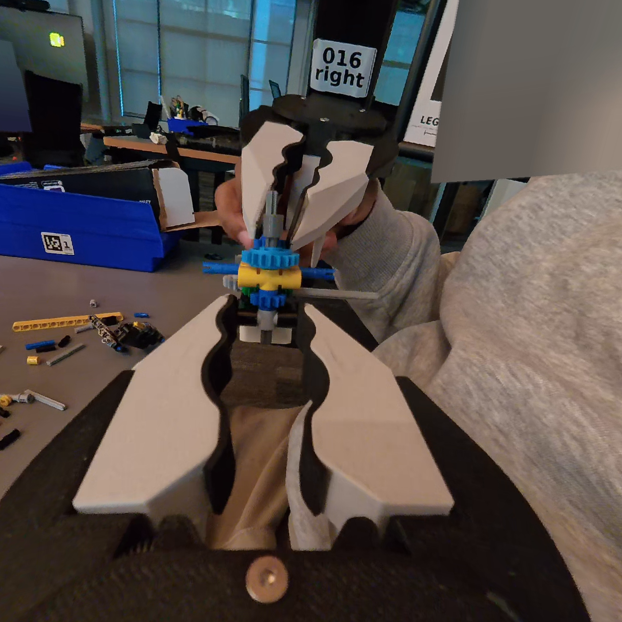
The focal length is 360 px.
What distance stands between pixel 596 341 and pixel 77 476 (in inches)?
8.21

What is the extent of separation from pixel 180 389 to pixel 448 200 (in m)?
0.804

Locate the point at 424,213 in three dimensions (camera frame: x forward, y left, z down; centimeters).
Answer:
(426.9, -124.4, -107.1)

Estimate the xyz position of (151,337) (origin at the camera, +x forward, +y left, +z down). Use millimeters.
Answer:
(326, 154, 26)

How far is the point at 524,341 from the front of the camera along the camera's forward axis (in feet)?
0.681

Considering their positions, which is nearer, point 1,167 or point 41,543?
point 41,543

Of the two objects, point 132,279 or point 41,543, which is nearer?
point 41,543

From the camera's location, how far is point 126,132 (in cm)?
438.5

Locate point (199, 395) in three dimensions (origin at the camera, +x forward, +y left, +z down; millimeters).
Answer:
(83, 28, 21)

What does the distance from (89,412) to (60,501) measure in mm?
22

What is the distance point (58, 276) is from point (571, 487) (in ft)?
1.804

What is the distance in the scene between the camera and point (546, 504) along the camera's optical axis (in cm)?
15.6

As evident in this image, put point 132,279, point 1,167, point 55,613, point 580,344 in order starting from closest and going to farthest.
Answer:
1. point 55,613
2. point 580,344
3. point 132,279
4. point 1,167

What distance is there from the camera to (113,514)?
2.22 inches

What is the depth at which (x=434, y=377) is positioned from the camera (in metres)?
0.223

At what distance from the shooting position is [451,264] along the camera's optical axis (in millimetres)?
343

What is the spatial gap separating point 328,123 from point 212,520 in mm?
249

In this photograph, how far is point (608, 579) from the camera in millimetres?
130

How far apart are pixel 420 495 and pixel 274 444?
22.5 cm

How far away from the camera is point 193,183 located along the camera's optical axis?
5.149ft

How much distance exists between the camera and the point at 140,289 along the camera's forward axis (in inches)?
18.15

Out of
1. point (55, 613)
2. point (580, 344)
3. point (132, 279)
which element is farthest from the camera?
point (132, 279)

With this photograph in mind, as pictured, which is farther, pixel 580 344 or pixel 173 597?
pixel 580 344
